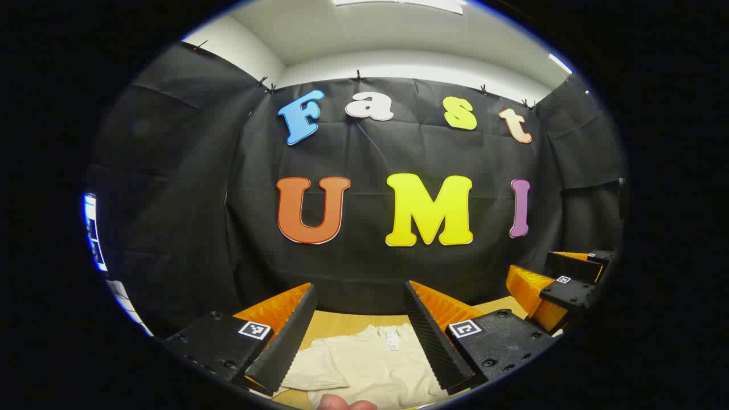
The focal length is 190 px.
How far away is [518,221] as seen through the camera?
617mm

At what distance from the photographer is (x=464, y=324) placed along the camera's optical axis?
0.063 metres

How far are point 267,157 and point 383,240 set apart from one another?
2.126ft

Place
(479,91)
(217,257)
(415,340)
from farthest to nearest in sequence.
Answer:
(479,91), (217,257), (415,340)

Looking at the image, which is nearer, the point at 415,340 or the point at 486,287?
the point at 415,340

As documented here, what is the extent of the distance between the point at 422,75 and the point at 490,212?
956 millimetres

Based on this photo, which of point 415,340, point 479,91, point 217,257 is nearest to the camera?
point 415,340

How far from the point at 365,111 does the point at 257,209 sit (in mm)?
694

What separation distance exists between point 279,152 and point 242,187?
0.244m

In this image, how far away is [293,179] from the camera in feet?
2.319

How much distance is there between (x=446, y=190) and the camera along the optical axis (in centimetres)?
67.2

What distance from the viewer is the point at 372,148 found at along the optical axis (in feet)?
2.317

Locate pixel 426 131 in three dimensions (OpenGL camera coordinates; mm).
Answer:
(272, 387, -706)

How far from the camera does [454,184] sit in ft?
2.208

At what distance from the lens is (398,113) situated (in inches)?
28.50

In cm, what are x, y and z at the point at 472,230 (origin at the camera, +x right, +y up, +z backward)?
(44.5, -10.2, -64.9)

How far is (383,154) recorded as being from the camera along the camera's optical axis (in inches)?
27.63

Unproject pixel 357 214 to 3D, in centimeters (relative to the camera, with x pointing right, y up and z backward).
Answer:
(-2.5, -2.3, -68.5)

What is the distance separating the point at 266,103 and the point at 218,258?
935 mm

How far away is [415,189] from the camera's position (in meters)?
0.681

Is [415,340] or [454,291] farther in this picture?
[454,291]

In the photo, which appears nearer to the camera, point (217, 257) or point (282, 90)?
point (217, 257)

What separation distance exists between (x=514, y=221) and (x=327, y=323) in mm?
937
